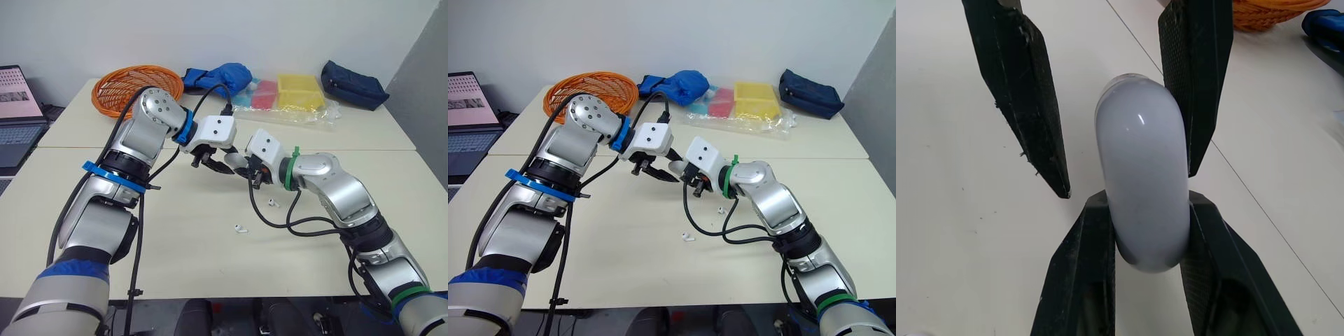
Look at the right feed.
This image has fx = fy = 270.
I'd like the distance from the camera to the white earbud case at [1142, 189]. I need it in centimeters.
About 6.2 cm.
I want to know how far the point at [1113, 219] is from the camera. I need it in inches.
About 2.9 in.
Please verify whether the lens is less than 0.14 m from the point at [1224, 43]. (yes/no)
Yes.
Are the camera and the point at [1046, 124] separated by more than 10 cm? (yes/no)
No.
